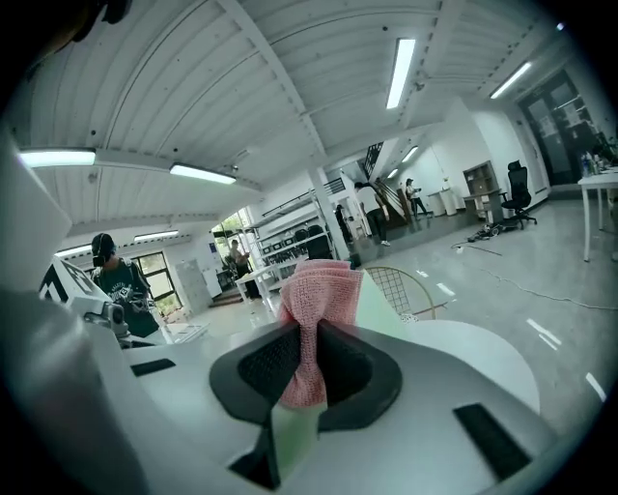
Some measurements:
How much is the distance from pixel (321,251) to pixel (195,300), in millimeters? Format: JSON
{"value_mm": 4285}

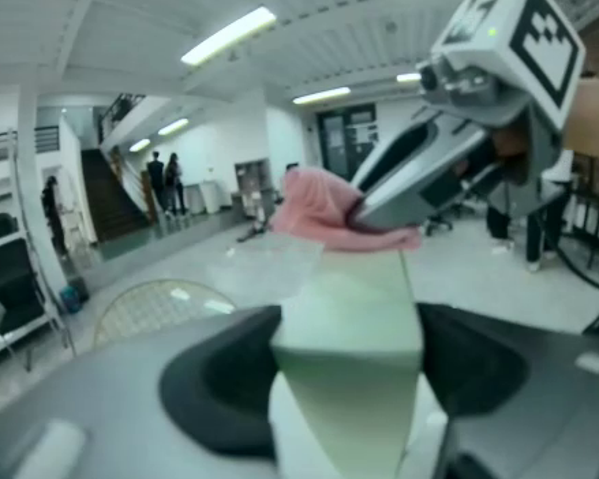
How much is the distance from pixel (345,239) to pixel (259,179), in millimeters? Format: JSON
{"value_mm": 4086}

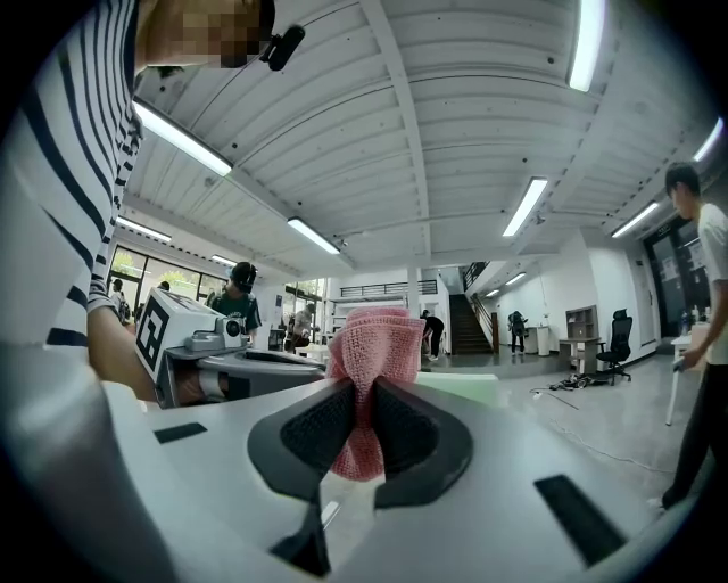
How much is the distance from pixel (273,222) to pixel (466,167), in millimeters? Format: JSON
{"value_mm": 2904}

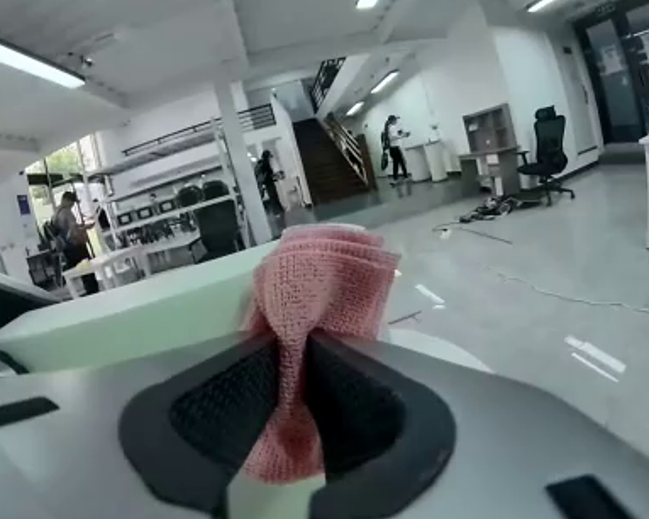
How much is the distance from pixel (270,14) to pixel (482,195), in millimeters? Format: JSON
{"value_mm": 3769}

